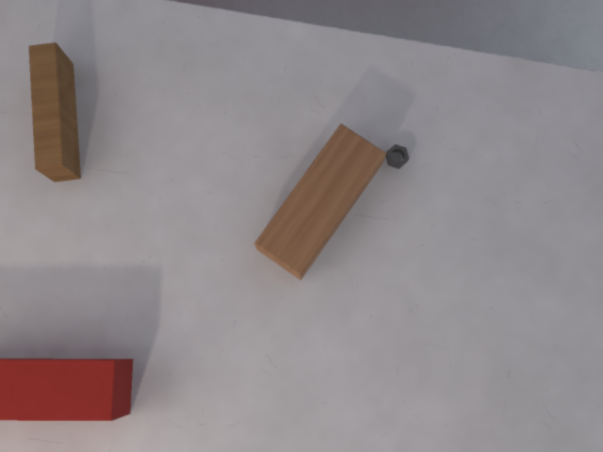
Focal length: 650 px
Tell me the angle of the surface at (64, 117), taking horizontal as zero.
89°
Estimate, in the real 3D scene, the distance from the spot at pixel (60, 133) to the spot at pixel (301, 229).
19.2 cm
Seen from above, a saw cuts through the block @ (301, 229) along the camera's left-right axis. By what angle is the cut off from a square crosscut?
37°
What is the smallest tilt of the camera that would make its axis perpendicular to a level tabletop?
11°
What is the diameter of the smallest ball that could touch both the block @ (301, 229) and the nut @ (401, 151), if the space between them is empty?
0.5 cm
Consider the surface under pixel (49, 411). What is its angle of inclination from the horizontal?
0°
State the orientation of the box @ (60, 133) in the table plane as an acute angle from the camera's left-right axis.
83°
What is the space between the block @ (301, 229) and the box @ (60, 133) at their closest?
15.1 cm
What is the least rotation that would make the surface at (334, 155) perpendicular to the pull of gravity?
0°
